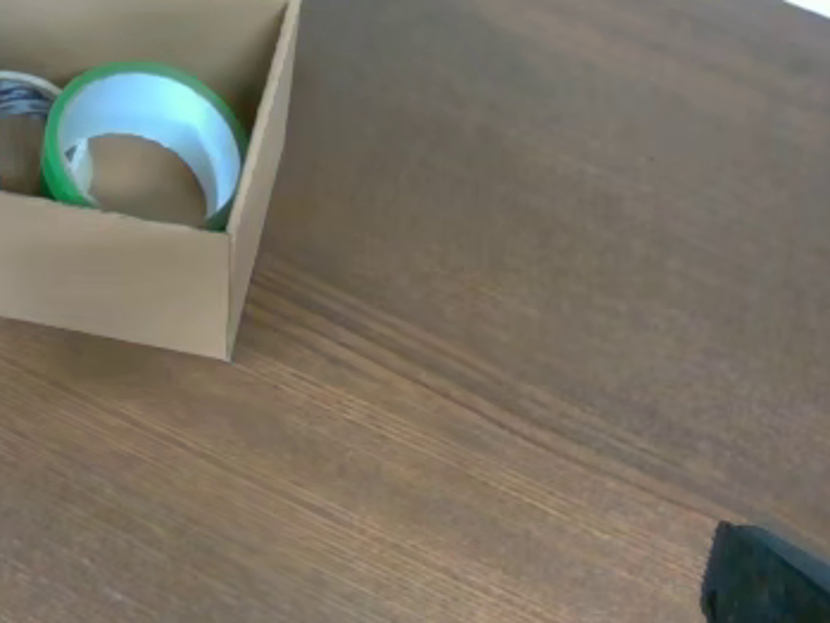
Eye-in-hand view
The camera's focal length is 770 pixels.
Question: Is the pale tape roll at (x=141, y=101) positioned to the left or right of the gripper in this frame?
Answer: left

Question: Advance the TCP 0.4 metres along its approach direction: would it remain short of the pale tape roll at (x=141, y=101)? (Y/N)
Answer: N

